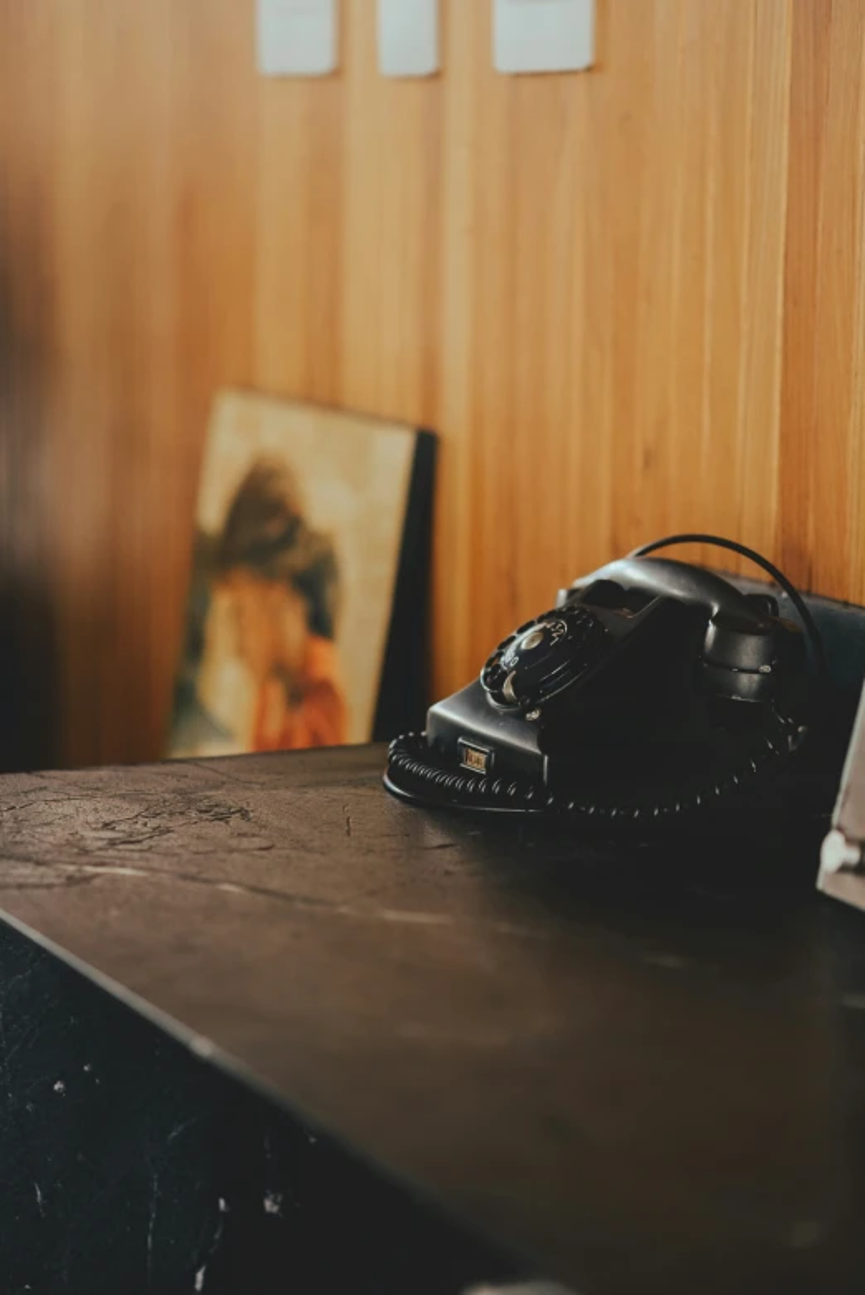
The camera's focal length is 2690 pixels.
Quick check: how far is the black telephone at <627, 701> from the spot at pixel <731, 1004>? 0.9 feet
Camera-to-canvas painting range? 7.6 feet
Is the black telephone at <627, 701> in excess of 8.9 feet from the lens? Write 1 for yes and 0 for no. 0
Tell me the distance from the viewpoint to the spot at pixel <181, 474>. 8.5 feet
